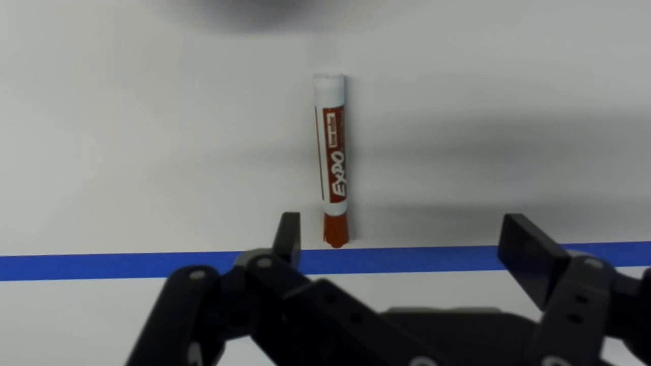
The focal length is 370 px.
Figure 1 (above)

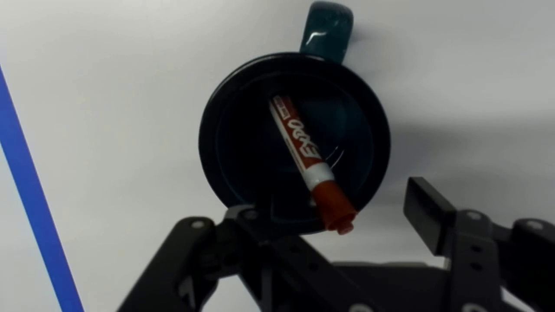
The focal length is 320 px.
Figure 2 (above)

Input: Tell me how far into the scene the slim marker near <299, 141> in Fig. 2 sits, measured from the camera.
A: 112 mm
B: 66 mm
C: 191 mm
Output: C: 191 mm
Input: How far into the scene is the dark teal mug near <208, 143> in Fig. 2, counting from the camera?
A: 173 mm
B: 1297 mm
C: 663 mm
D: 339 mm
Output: A: 173 mm
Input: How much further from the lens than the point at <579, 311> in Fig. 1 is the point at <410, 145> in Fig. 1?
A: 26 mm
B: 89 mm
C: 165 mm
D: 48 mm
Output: C: 165 mm
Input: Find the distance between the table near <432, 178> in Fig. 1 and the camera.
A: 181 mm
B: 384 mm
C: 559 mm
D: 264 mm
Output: D: 264 mm
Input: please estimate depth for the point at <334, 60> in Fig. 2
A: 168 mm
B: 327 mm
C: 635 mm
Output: A: 168 mm
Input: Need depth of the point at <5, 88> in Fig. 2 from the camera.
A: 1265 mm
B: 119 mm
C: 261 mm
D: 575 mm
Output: C: 261 mm
